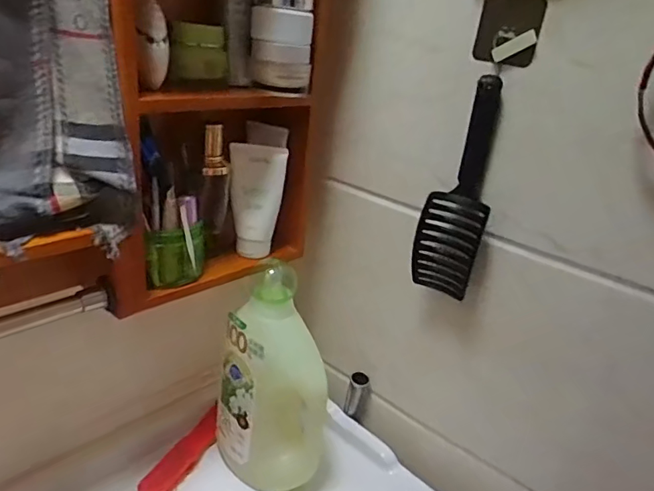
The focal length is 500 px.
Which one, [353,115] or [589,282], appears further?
[353,115]

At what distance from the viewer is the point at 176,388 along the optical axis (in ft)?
2.530

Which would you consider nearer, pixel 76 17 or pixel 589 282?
pixel 76 17

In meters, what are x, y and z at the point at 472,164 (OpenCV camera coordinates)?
(0.163, -0.091, 0.561)

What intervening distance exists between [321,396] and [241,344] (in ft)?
0.389

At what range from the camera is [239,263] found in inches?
24.07

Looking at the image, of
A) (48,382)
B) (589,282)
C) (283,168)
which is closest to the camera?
(589,282)

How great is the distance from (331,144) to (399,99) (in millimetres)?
128

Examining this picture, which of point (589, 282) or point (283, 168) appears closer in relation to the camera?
point (589, 282)

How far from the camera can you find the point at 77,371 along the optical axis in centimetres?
70.5

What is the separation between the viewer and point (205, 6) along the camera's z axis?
0.567 m

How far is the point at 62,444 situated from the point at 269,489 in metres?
0.282

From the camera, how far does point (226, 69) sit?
54.9 cm

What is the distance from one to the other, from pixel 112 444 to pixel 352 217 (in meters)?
0.465

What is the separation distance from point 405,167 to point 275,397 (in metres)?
0.329

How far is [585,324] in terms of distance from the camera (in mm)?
542

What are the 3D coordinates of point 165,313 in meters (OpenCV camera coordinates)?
(-0.244, 0.103, 0.770)

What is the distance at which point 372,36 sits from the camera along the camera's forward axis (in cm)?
64.4

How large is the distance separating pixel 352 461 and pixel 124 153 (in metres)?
0.527

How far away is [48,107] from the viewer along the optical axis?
42.5cm

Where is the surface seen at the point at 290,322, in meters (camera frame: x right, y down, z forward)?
(-0.045, 0.094, 0.621)

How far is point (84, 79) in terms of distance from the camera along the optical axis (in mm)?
438

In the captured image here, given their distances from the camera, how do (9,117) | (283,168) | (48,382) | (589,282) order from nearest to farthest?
(9,117), (589,282), (283,168), (48,382)
